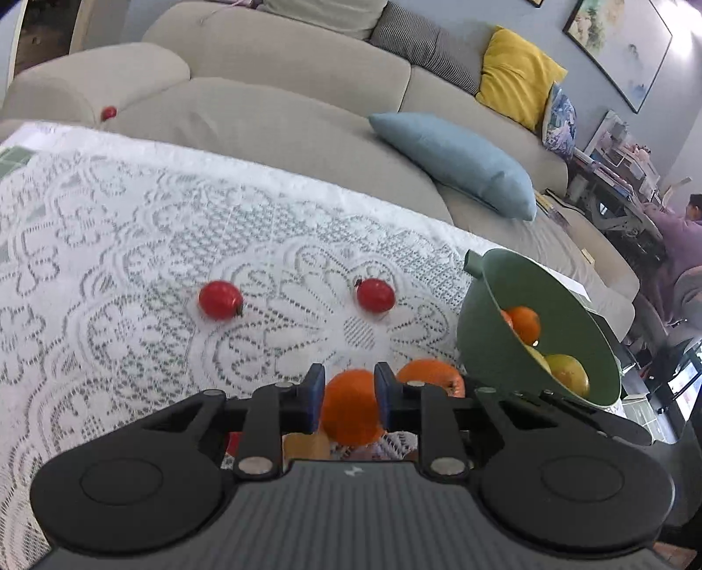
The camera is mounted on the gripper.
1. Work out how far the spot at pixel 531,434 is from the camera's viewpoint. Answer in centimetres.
6.5 cm
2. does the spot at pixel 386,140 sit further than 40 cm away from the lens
yes
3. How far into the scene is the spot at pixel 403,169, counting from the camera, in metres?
0.668 m
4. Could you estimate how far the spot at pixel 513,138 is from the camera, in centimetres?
118.4 cm
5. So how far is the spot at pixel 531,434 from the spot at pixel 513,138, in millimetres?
1475 mm
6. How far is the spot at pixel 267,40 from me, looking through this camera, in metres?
0.832 m
